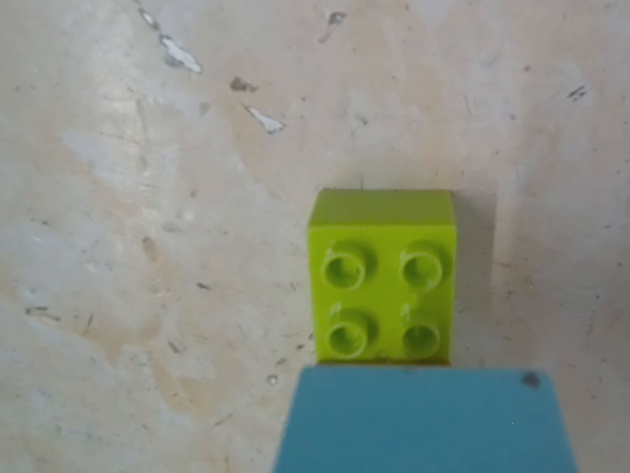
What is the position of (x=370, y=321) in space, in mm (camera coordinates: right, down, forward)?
(14, 18, 122)

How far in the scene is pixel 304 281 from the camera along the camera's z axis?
0.505 feet

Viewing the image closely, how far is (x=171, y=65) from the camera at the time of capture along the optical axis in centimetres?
13.1

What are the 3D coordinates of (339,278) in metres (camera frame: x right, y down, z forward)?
(0.007, 0.008, 0.119)

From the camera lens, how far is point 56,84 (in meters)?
0.14

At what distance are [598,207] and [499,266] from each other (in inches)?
1.25

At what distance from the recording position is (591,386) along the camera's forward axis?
0.16 m

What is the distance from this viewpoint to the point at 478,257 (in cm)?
14.4

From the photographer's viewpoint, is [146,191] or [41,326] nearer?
[146,191]

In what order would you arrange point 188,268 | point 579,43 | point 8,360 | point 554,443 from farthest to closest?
point 8,360 → point 188,268 → point 579,43 → point 554,443

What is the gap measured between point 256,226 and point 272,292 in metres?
0.02

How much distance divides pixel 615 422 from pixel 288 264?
0.12 meters

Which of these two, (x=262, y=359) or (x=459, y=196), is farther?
(x=262, y=359)

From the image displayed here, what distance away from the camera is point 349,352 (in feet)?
0.41

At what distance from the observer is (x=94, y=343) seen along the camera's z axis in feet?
0.56

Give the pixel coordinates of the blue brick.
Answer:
(423, 440)

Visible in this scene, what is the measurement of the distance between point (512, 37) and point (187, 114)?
82 millimetres

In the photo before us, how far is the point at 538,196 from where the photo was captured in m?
0.13
